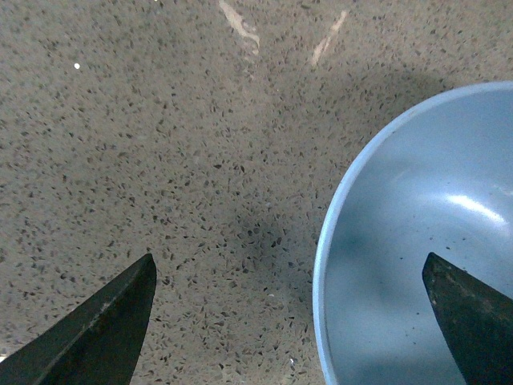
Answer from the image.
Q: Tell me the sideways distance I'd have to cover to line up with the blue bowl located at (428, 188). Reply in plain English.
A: Measured left/right from the fingertips, the blue bowl sits 70 millimeters right.
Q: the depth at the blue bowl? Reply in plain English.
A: Looking through the camera, the blue bowl is about 145 millimeters away.
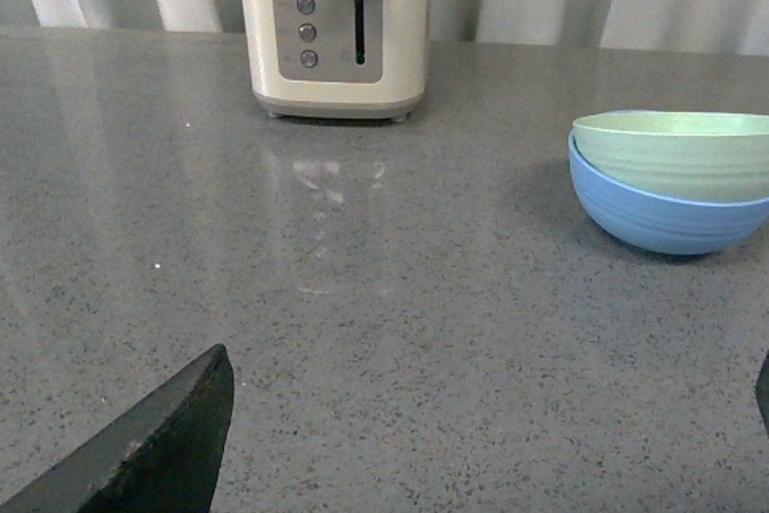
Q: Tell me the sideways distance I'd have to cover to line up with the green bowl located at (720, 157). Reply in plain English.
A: Measured left/right from the fingertips, the green bowl located at (720, 157) sits 149 millimeters right.
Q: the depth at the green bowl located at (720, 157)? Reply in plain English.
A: Looking through the camera, the green bowl located at (720, 157) is about 340 millimeters away.
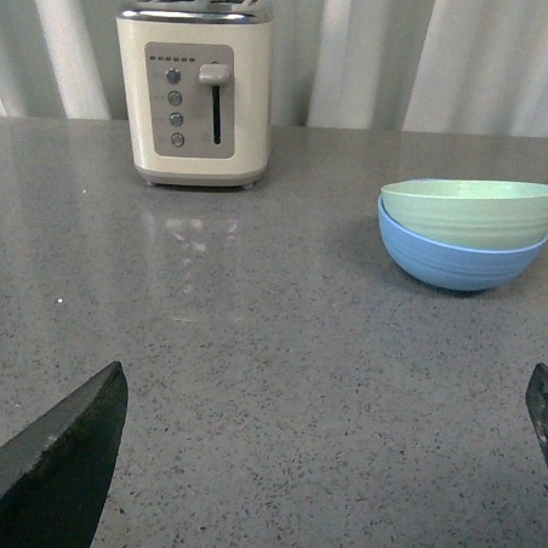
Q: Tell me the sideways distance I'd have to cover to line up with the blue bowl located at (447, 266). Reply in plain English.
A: Measured left/right from the fingertips, the blue bowl located at (447, 266) sits 119 millimeters right.
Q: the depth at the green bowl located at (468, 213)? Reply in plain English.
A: Looking through the camera, the green bowl located at (468, 213) is about 340 millimeters away.
